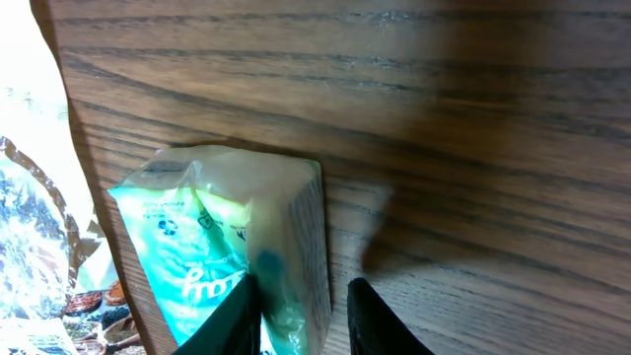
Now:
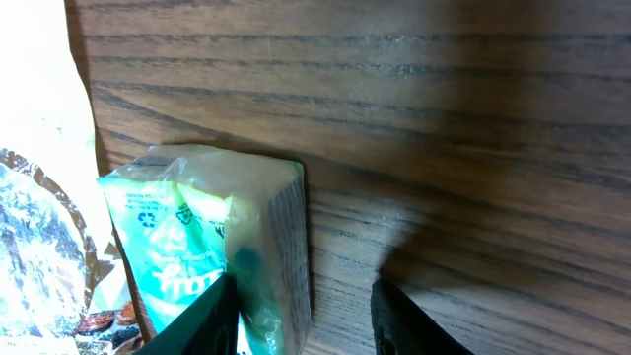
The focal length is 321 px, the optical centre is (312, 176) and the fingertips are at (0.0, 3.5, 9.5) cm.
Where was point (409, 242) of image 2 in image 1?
[398, 207]
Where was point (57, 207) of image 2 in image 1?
[34, 184]
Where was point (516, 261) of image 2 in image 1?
[505, 223]
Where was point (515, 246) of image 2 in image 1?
[505, 206]
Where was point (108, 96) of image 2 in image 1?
[78, 63]
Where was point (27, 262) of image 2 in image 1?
[6, 242]
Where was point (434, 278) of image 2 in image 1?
[424, 245]
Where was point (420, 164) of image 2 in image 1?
[406, 122]
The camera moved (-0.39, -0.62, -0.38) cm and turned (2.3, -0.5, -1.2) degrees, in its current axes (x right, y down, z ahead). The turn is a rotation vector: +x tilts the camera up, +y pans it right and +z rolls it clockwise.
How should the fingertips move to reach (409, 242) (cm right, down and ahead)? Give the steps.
Same point in image 1: (398, 207)
Lens distortion: small
Without the rotation = (398, 207) rotated by (-2.3, 0.5, 1.2) degrees = (401, 222)
Parallax in y = 222 − 242 = -20 px
Pixels from centre = 222 − 176 = 46 px
Depth = (focal length × move down − pixels from centre × move ahead) ÷ parallax = (321 × (-0.62) − 46 × (-0.38)) ÷ (-20) = (-199.02 − (-17.48)) ÷ (-20) = -181.54 ÷ (-20) = 9.1 cm
Right of the camera = (x − centre x) × depth ÷ focal length = (409 − 312) × 9.1 ÷ 321 = 2.7 cm
Down from the camera = (y − centre y) × depth ÷ focal length = (242 − 176) × 9.1 ÷ 321 = 1.9 cm
From the fingertips = (right, down, depth) − fingertips = (2.7, 1.9, 9.1) − (0.0, 3.5, 9.5) = (2.7, -1.6, -0.4) cm
Between the fingers? maybe
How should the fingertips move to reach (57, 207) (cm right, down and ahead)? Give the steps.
Same point in image 1: (34, 184)
Lens distortion: small
Without the rotation = (34, 184) rotated by (-2.3, 0.5, 1.2) degrees = (38, 191)
Parallax in x = 38 − 57 = -19 px
Pixels from centre = 38 − 312 = -274 px
Depth = (focal length × move right − pixels from centre × move ahead) ÷ parallax = (321 × (-0.39) − (-274) × (-0.38)) ÷ (-19) = (-125.19 − 104.12) ÷ (-19) = -229.31 ÷ (-19) = 12.1 cm
Right of the camera = (x − centre x) × depth ÷ focal length = (57 − 312) × 12.1 ÷ 321 = -9.6 cm
Down from the camera = (y − centre y) × depth ÷ focal length = (207 − 176) × 12.1 ÷ 321 = 1.2 cm
From the fingertips = (right, down, depth) − fingertips = (-9.6, 1.2, 12.1) − (0.0, 3.5, 9.5) = (-9.6, -2.3, 2.6) cm
Between the fingers? no
